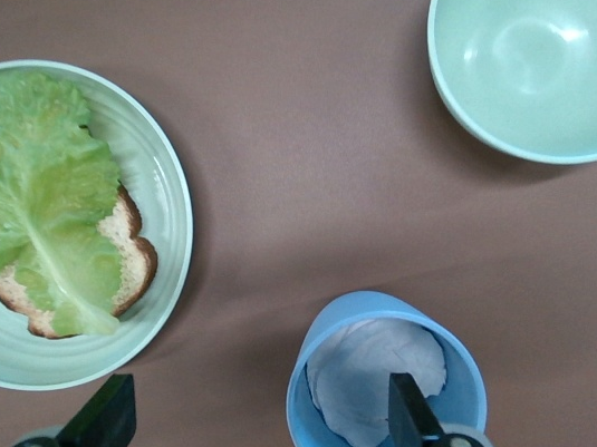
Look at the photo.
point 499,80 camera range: 253 mm.
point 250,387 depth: 279 mm.
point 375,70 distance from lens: 269 mm.
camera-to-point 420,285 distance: 272 mm.
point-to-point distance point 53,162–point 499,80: 262 mm.
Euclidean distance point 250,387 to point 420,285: 127 mm.
